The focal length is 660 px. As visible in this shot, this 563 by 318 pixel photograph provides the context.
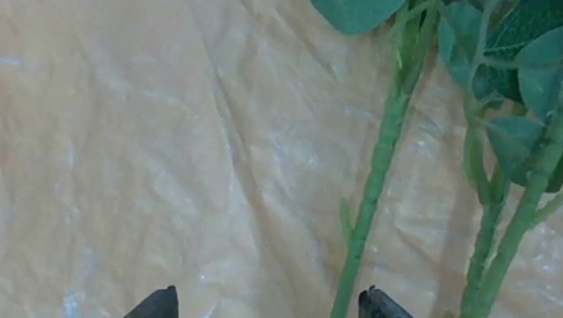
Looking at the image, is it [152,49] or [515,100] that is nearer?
[515,100]

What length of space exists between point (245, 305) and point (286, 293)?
1.4 cm

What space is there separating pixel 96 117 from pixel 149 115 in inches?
0.65

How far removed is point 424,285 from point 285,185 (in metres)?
0.055

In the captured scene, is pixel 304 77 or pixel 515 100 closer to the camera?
pixel 515 100

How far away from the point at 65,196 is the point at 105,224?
0.049ft

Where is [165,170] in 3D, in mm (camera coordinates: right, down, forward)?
(-37, 4, 208)

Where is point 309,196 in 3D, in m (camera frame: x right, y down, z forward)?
(0.009, 0.012, 0.211)

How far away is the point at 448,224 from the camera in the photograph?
0.211 metres

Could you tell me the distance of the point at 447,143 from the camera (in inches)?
8.47

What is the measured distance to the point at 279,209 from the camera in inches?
8.26

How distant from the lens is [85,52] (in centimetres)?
21.0

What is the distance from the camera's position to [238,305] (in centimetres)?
20.5

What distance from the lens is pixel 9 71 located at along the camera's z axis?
0.674 ft

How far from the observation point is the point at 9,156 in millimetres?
202

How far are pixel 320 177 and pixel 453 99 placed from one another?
0.050 m

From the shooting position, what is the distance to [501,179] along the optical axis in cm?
19.6

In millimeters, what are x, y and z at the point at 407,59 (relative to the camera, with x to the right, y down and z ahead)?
(38, -29, 202)

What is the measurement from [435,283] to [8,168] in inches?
5.47

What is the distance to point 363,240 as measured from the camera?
20.6 centimetres
